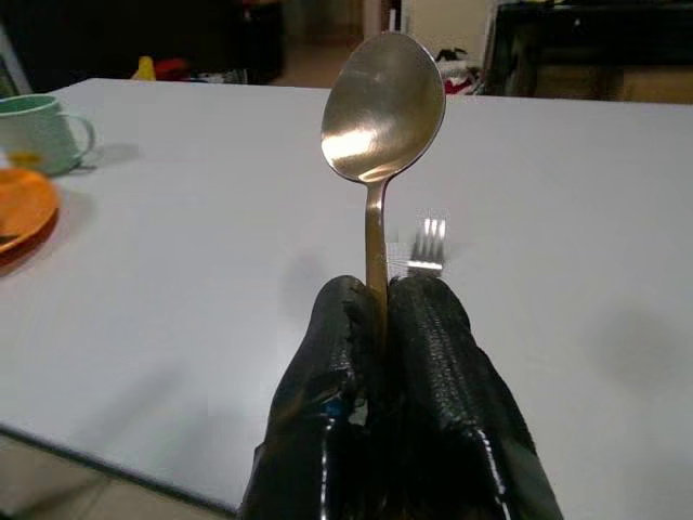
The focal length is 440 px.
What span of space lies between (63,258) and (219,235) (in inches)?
4.92

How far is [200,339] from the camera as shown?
269mm

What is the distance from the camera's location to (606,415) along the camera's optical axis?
0.712 feet

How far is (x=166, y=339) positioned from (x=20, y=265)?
169 mm

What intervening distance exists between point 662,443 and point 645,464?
1.6 centimetres

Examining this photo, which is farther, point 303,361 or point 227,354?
point 227,354

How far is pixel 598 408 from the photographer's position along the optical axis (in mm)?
220

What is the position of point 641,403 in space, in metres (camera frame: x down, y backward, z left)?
(0.075, -0.222, -0.150)

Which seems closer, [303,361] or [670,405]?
[303,361]

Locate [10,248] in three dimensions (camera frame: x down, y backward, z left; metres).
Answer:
(-0.007, -0.358, 0.283)

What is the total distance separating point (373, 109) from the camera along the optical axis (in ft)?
0.437

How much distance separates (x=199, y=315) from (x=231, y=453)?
103 mm

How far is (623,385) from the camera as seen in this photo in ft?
0.755

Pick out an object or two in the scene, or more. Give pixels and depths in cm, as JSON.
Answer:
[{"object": "spoon", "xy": [386, 104], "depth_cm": 13.1}]

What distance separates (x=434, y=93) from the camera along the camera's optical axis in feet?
0.411

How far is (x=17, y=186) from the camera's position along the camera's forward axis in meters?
0.435

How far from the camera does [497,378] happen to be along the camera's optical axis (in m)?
0.066

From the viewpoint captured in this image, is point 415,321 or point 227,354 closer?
point 415,321
